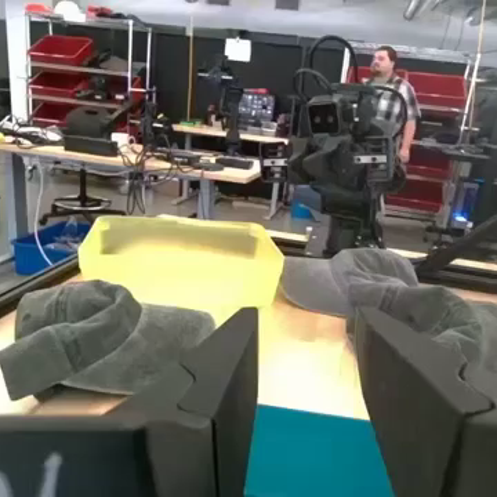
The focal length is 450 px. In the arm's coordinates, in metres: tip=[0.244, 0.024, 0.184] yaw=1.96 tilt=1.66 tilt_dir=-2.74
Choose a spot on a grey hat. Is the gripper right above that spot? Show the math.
Grey hat: pixel (97, 344)
Where the gripper would land: below the picture
Error right in the picture ≈ -0.140 m
Error up in the picture ≈ 0.246 m
Picture right, in the arm's axes = (cos(yaw), sin(yaw)) = (cos(1.96), sin(1.96)) = (-0.379, 0.925)
Picture up, in the arm's axes = (-sin(yaw), cos(yaw)) = (-0.925, -0.379)
Move = error right × picture right + error up × picture up = -0.140 × (-0.379, 0.925) + 0.246 × (-0.925, -0.379) = (-0.174, -0.223) m
New position = tip + move = (0.244, 0.024) + (-0.174, -0.223) = (0.070, -0.199) m
Distance to move = √((-0.174)² + (-0.223)²) = 0.283 m
Lined up (within 0.02 m)? 0.283 ≥ 0.02, so no
